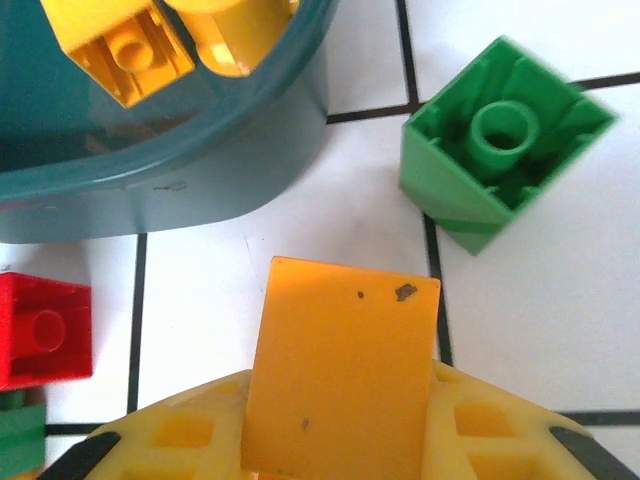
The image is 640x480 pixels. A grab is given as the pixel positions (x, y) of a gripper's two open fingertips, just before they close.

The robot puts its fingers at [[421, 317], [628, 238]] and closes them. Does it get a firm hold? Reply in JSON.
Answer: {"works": false, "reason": "slips"}

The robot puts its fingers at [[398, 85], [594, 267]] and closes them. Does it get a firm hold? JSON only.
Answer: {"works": true}

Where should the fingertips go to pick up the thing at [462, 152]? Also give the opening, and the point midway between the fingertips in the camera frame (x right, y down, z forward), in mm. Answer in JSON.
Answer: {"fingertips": [[387, 96], [583, 277]], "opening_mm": 75, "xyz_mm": [45, -19, 112]}

